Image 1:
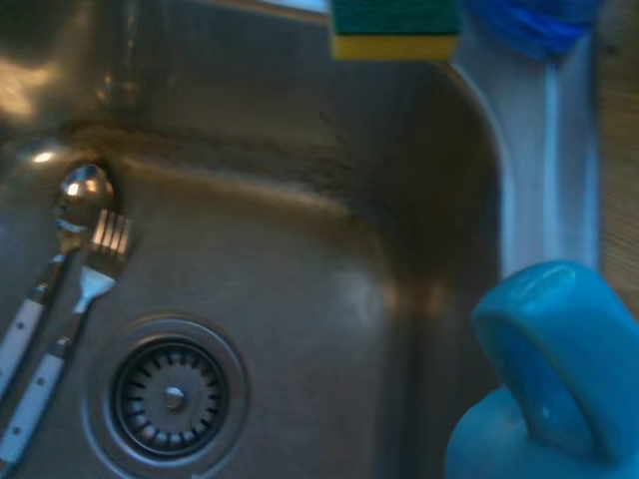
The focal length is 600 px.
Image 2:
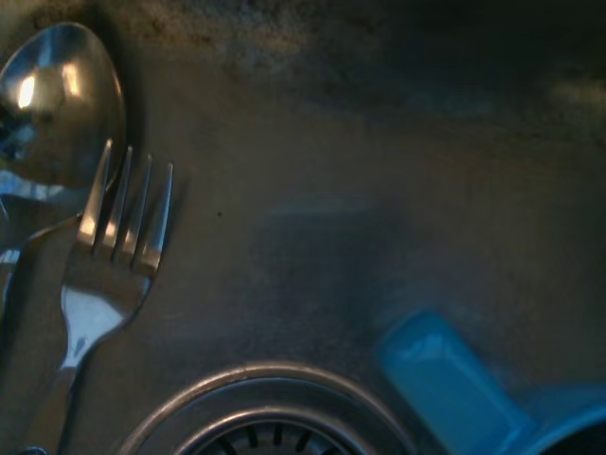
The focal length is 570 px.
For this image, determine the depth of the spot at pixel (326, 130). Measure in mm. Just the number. 199
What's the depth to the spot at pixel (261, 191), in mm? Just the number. 196
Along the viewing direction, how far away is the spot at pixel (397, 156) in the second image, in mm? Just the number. 200
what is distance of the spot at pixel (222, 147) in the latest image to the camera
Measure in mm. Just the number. 197
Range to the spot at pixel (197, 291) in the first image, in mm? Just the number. 323
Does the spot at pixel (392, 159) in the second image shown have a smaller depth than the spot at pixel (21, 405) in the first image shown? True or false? true
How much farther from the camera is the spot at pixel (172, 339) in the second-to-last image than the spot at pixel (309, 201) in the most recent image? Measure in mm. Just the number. 117
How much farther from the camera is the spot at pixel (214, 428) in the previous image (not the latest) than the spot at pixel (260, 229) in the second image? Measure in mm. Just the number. 109
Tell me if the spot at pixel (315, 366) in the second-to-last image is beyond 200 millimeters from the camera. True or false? true
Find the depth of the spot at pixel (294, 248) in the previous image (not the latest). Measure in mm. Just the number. 332
